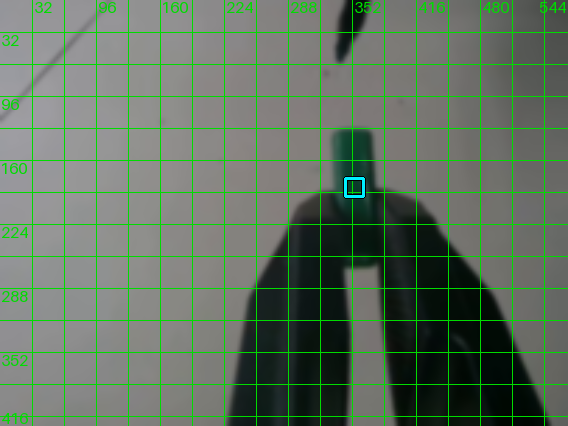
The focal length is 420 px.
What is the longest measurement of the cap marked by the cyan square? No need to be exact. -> 0.03 m
